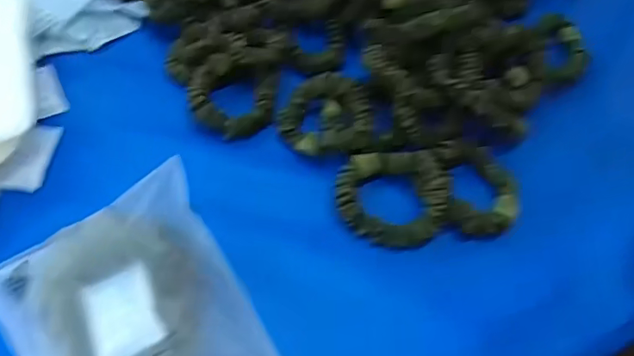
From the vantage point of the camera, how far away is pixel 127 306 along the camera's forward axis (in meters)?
0.261

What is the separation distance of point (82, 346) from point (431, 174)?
0.215m

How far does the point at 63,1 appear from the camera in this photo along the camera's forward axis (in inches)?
15.86

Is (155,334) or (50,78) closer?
(155,334)

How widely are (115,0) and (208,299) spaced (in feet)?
0.887

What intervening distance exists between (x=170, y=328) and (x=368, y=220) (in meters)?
0.133

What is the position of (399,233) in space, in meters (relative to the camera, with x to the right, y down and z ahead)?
(0.050, 0.034, 0.324)

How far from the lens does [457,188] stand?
34.7cm

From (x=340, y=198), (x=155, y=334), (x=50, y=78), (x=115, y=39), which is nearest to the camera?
(x=155, y=334)

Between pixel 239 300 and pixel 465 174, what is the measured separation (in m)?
0.171

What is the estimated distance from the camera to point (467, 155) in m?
0.358

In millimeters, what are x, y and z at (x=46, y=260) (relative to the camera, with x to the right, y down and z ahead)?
(-145, 44, 279)

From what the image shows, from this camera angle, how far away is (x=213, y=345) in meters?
0.260

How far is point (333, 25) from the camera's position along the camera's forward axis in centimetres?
41.0

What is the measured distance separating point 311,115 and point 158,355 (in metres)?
0.195

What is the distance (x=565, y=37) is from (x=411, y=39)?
0.143 meters

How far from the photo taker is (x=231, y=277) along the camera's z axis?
29.1cm

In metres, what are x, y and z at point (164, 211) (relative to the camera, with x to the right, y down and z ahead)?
(-0.086, 0.019, 0.295)

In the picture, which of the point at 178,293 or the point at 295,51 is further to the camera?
the point at 295,51

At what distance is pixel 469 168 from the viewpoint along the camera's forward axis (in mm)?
355

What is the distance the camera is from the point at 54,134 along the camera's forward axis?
0.349 metres

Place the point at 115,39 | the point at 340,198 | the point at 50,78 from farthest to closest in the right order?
the point at 115,39 > the point at 50,78 > the point at 340,198

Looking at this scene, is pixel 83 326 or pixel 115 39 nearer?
pixel 83 326
